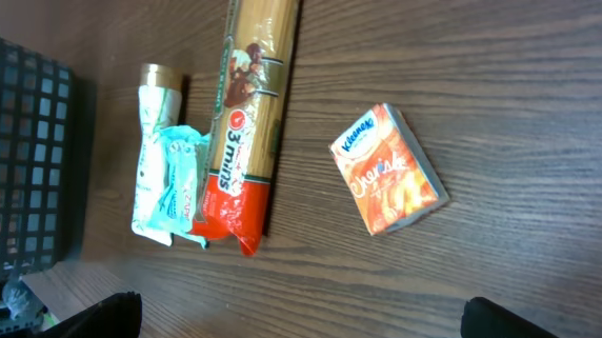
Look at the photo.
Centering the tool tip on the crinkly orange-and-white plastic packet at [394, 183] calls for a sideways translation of 5.8 cm right.
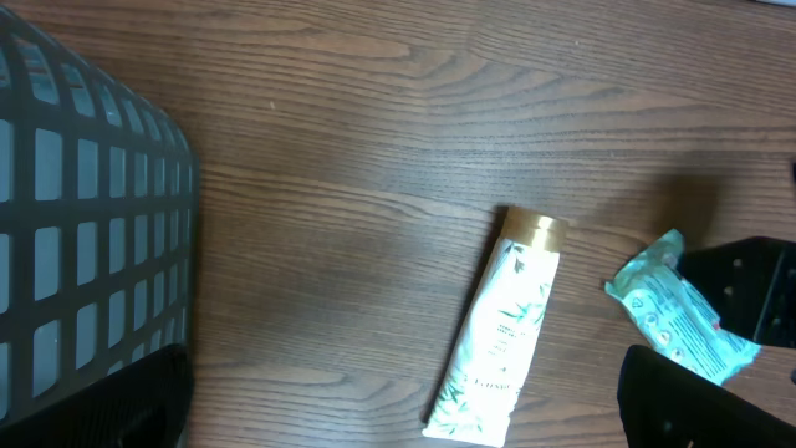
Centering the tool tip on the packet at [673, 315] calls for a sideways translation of 21.8 cm right.
